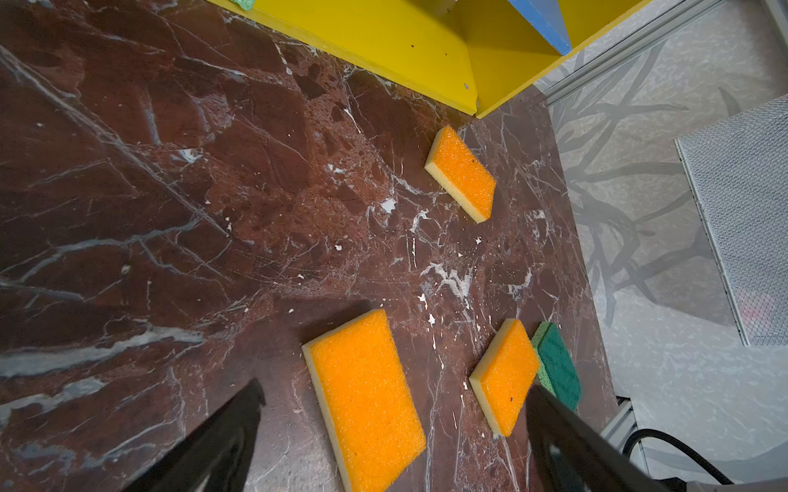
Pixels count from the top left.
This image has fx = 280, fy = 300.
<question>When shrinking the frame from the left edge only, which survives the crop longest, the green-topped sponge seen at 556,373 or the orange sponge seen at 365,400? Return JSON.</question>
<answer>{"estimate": "the green-topped sponge"}</answer>
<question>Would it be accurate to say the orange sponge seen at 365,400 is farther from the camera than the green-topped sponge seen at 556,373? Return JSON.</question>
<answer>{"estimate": "no"}</answer>
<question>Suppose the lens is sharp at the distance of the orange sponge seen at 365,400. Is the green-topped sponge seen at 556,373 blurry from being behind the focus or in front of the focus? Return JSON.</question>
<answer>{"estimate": "behind the focus"}</answer>
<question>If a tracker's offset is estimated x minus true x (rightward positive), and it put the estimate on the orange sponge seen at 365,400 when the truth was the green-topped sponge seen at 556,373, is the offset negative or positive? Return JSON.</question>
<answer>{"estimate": "negative"}</answer>
